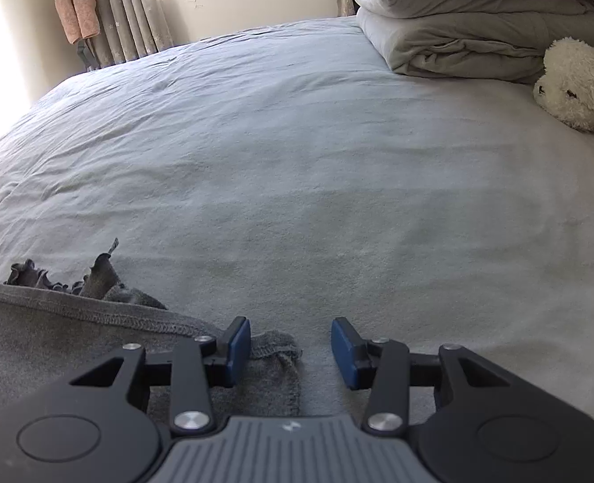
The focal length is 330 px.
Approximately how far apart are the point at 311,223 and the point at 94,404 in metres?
0.189

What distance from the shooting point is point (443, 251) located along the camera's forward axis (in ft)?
0.640

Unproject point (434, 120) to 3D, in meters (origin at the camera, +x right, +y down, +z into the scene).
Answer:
(0.155, -0.136, 0.331)

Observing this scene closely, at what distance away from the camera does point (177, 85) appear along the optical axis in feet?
2.012

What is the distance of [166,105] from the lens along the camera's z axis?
1.665ft

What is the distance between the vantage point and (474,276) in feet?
0.584

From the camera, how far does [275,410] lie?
0.400 feet

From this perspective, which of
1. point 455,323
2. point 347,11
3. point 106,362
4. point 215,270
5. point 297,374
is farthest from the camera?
point 347,11

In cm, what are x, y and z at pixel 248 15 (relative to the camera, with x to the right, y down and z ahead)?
(-33.2, -158.4, 190.3)

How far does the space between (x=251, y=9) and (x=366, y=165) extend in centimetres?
225.5

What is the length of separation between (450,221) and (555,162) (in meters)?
0.169

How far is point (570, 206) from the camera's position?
0.204m

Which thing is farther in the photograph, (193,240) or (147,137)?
(147,137)

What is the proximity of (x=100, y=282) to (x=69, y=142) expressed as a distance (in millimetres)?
463

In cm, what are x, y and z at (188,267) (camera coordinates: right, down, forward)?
(-7.3, 1.7, 21.3)

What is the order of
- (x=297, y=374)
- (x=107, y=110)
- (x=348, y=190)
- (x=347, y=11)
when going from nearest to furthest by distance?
1. (x=297, y=374)
2. (x=348, y=190)
3. (x=107, y=110)
4. (x=347, y=11)

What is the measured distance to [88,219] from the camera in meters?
0.276

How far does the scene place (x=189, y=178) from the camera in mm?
299

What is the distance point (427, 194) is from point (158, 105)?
0.491 meters

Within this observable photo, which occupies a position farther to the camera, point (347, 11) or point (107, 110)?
point (347, 11)

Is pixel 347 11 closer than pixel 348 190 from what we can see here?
No

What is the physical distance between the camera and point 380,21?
0.466 metres

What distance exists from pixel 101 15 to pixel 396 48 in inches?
97.70
